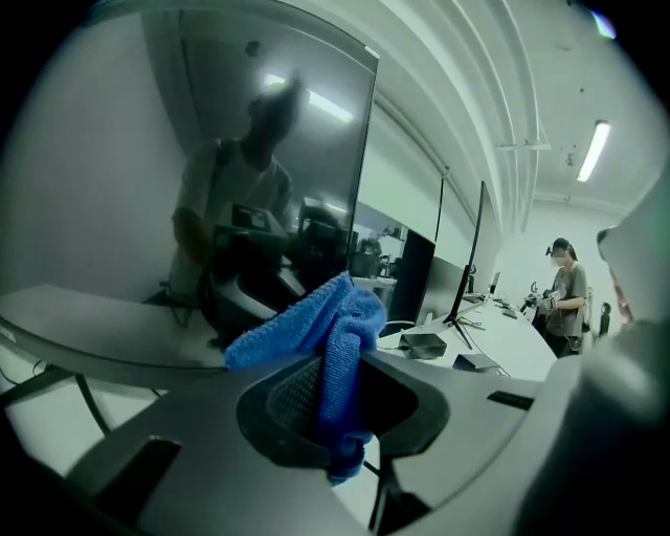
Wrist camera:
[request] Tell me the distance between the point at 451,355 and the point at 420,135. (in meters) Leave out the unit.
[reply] 1.155
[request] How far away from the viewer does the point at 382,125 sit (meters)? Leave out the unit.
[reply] 0.615
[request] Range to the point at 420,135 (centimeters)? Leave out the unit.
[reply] 74.0
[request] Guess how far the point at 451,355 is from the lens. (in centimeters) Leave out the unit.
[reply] 35.0
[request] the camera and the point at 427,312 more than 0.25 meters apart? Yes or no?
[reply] Yes.
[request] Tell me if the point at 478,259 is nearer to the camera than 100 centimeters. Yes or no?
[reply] No.
